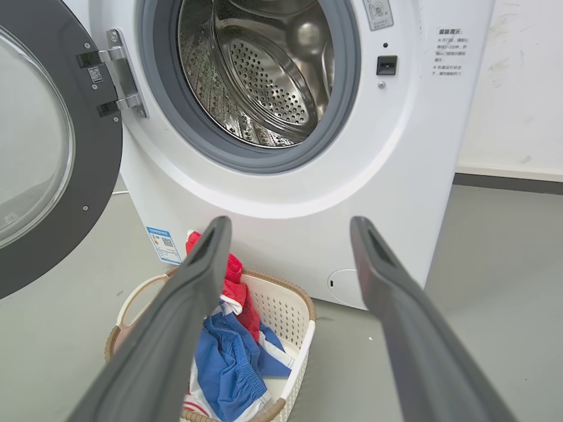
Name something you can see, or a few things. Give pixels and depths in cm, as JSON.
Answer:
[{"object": "metal hinge", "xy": [121, 70], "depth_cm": 49.2}]

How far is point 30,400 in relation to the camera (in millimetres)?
557

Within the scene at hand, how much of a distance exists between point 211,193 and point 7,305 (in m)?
0.651

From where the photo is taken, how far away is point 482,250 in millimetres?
746

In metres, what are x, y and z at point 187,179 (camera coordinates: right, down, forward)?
(-0.181, -0.062, 0.587)

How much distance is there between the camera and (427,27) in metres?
0.308

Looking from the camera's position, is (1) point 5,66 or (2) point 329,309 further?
(2) point 329,309

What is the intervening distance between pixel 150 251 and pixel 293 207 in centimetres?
53.7

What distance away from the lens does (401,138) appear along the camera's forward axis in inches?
15.08

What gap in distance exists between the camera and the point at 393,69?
0.358m

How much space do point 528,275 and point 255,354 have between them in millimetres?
629

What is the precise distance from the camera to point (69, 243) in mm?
527

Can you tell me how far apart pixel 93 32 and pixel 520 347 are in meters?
0.912

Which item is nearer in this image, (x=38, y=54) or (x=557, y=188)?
(x=38, y=54)

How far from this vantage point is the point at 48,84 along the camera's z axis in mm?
419

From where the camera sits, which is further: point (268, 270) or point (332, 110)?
point (268, 270)

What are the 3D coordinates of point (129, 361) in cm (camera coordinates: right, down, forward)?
(-3.3, 3.3, 6.5)

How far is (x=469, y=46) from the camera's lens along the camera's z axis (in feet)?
0.997
